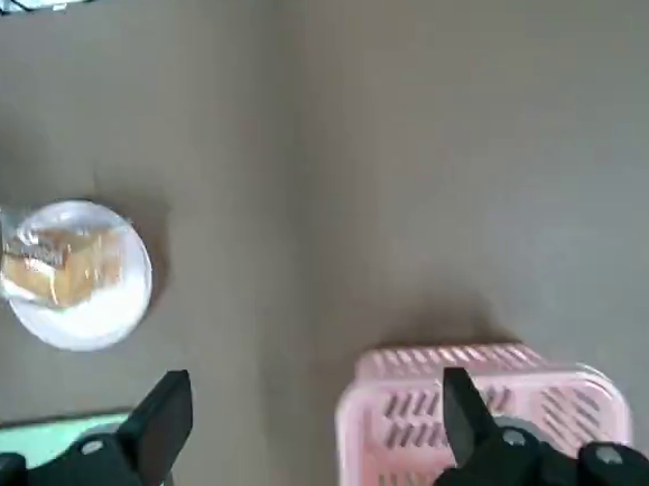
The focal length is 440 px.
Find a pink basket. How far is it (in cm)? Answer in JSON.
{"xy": [389, 418], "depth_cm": 56.4}
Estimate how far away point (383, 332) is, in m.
0.558
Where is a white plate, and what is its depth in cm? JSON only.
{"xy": [104, 318], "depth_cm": 55.3}
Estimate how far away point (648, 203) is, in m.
0.547
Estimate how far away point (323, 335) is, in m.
0.558
